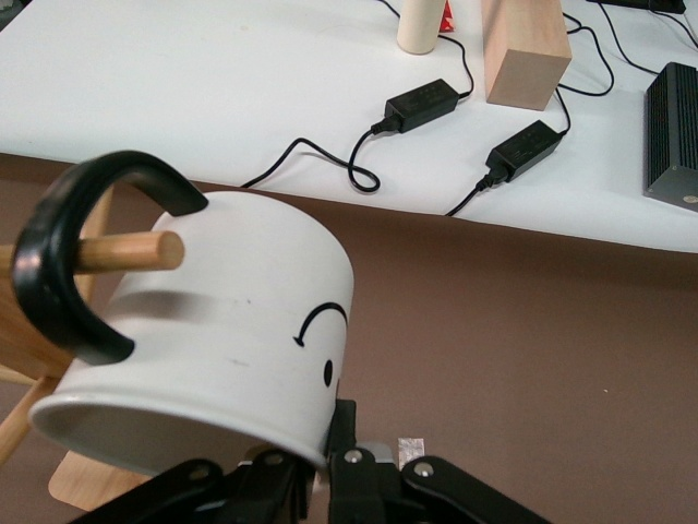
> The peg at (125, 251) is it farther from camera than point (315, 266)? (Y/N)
N
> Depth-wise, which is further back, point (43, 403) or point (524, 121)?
Point (524, 121)
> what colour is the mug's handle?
The mug's handle is black.
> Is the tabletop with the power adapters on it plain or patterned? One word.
Plain
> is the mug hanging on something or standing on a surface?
It's hanging by its handle on a wooden rod.
